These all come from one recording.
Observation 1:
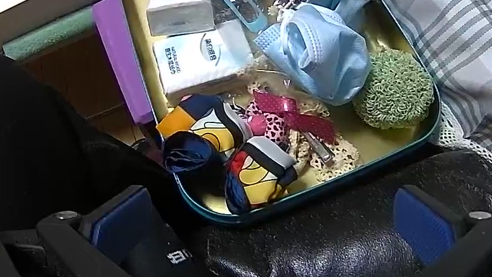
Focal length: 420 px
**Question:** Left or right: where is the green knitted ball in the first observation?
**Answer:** Right.

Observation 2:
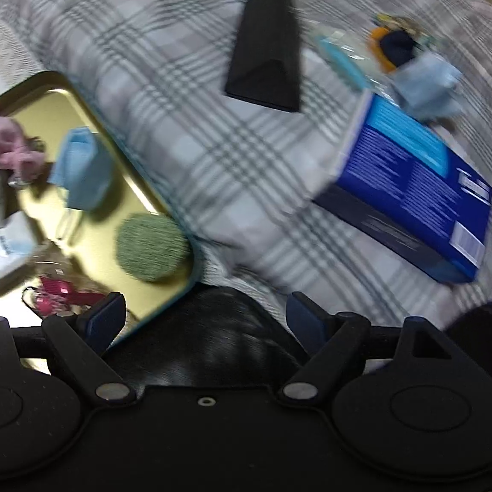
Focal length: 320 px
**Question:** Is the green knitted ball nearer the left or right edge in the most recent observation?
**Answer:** Left.

